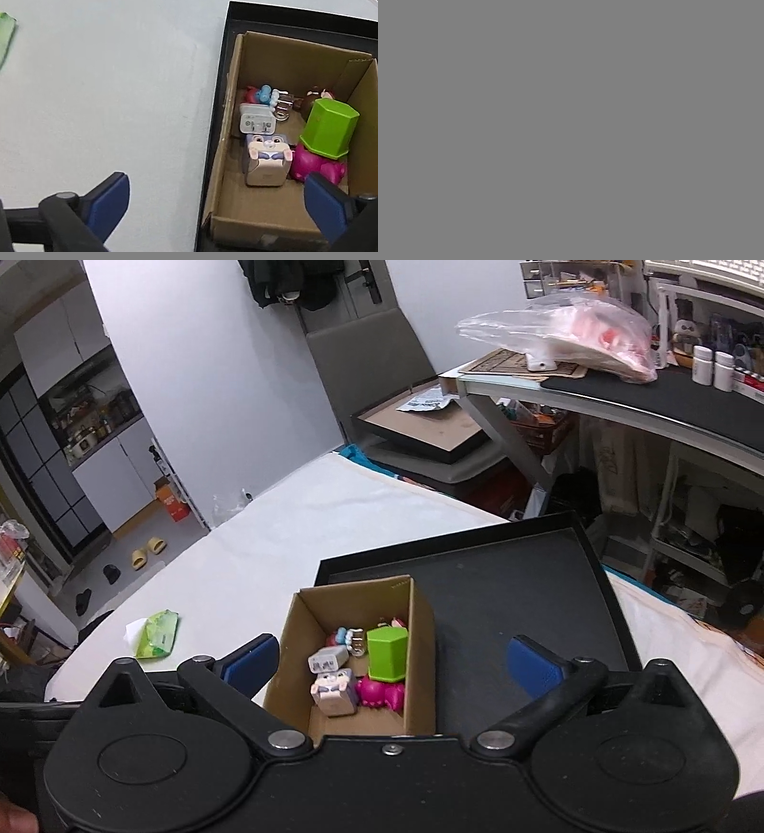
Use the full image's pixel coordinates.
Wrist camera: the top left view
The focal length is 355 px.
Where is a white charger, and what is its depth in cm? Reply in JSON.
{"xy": [256, 123], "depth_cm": 34.5}
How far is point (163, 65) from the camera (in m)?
0.441
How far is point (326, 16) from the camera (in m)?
0.468
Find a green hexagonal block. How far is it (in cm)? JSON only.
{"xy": [329, 128], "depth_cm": 33.1}
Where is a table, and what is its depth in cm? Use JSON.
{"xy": [79, 62], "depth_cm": 43.8}
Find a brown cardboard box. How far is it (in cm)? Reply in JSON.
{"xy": [370, 109], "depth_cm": 33.1}
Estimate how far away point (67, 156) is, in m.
0.361
